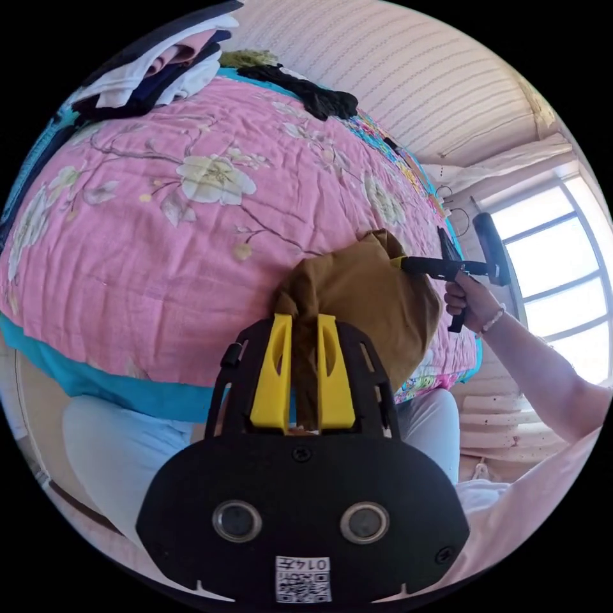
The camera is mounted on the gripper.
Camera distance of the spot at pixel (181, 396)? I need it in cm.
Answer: Estimated at 13.6 centimeters.
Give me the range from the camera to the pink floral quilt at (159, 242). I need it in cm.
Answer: Its depth is about 12.7 centimeters.
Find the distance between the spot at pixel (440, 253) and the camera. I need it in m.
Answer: I'd say 0.614 meters.
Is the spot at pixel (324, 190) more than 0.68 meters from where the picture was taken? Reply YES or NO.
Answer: NO
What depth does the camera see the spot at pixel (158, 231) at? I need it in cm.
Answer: Roughly 12.6 centimeters from the viewpoint.
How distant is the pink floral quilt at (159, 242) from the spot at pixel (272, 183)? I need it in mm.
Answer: My estimate is 171 millimeters.
